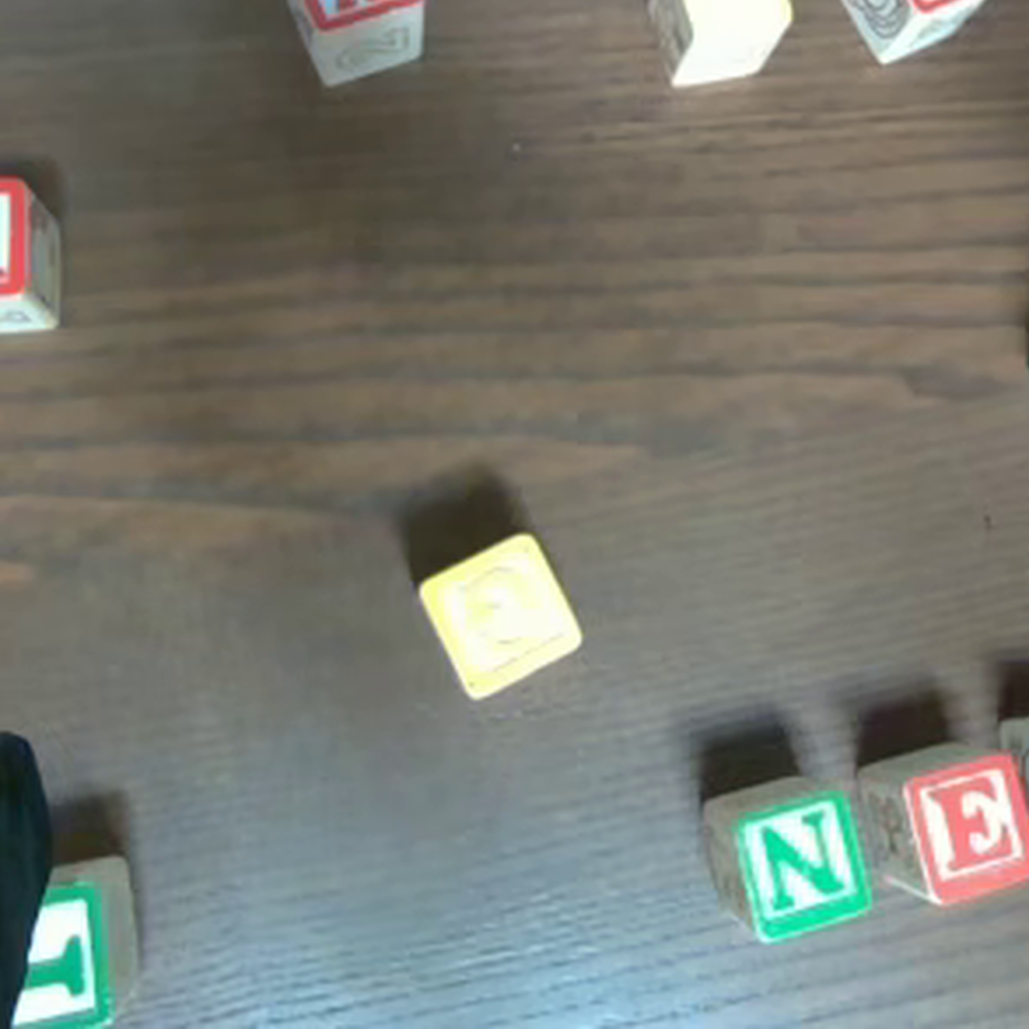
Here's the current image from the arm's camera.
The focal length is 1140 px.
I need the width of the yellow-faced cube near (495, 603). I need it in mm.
30 mm
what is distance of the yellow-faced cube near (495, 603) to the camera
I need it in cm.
27.0 cm
